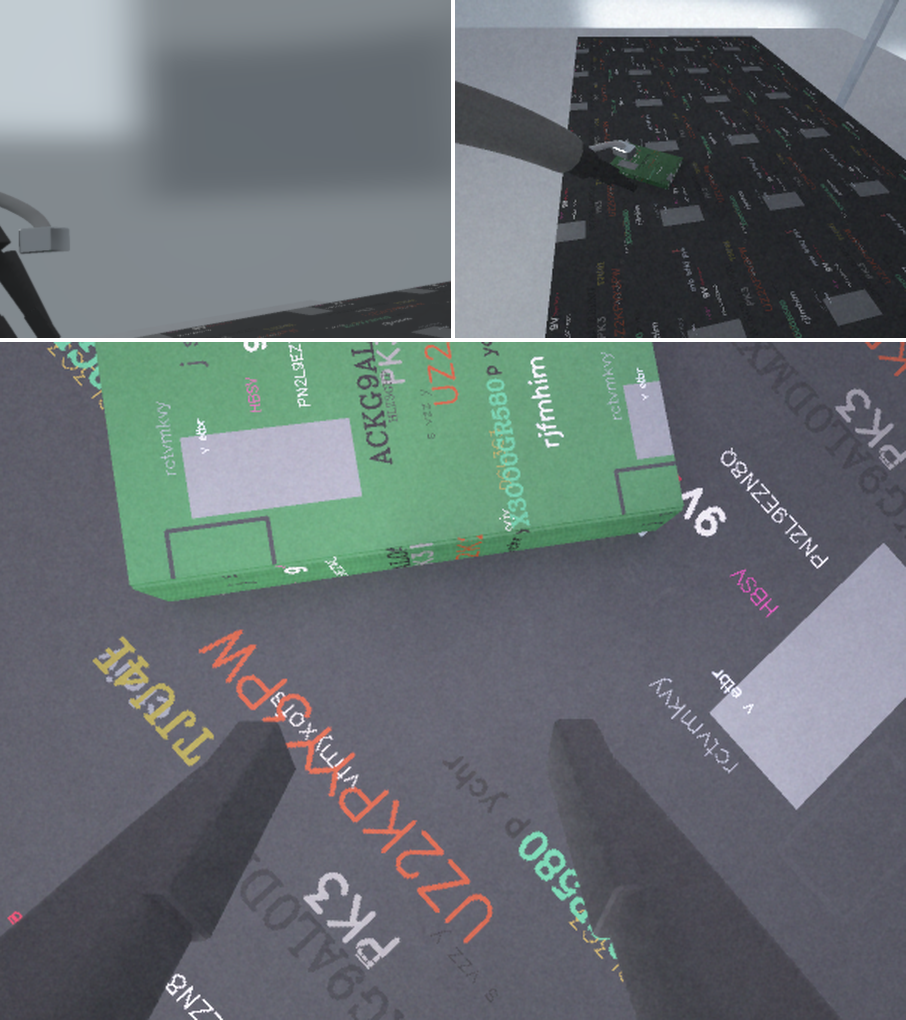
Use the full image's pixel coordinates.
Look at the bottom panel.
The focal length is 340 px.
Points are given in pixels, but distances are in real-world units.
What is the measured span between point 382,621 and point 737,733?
145 millimetres

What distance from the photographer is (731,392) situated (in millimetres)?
139

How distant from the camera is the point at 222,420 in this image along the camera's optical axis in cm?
11.4

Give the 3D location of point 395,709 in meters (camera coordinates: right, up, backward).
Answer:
(-0.021, -0.011, -0.129)

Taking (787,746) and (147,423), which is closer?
(147,423)

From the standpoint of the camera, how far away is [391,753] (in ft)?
0.421

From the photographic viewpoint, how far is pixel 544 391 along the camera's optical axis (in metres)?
0.119

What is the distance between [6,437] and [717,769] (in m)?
0.292

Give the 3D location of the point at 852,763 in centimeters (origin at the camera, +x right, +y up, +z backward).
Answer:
(16.0, -3.3, -13.5)

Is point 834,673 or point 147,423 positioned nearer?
point 147,423

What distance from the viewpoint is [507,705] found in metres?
0.131

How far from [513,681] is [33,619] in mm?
174

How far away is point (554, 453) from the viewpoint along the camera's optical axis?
11.8 cm

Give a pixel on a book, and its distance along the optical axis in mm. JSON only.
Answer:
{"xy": [373, 443], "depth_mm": 116}

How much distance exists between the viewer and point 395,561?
12.5 cm

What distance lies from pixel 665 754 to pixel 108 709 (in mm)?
207

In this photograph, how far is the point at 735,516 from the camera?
0.137 metres
